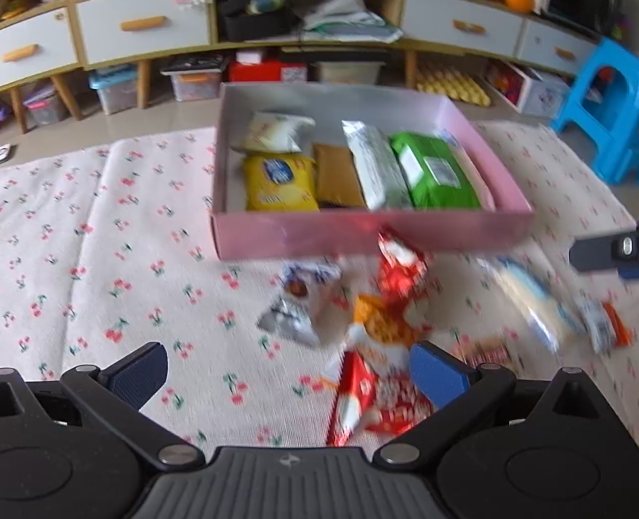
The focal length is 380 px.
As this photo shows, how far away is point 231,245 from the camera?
0.246m

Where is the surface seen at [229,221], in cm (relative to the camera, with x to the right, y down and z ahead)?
(-5.6, -2.4, 22.9)

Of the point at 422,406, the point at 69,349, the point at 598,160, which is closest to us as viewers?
the point at 422,406

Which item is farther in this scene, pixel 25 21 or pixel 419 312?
pixel 25 21

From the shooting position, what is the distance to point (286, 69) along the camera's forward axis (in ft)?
3.259

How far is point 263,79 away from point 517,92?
0.958 metres

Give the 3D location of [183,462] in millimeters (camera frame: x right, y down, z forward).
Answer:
(-23, 36, 55)

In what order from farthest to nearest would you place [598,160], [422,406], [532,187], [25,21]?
[598,160] → [25,21] → [532,187] → [422,406]

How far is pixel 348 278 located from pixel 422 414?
0.112 metres

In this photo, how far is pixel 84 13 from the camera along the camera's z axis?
68.6cm

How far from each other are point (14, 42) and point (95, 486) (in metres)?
1.203

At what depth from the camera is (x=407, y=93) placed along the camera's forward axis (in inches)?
14.94

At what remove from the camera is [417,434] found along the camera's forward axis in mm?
67

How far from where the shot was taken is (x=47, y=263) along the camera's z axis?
9.49 inches

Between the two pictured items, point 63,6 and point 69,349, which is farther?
point 63,6

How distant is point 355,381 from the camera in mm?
182

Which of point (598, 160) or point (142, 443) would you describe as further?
point (598, 160)

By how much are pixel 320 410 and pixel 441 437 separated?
14.5 cm

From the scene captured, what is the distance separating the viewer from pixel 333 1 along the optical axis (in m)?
0.901

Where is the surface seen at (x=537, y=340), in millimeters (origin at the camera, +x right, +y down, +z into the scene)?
(165, 60, 245)

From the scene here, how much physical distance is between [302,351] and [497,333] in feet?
0.463

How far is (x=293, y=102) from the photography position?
371mm

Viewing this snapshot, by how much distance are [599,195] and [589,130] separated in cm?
97.8
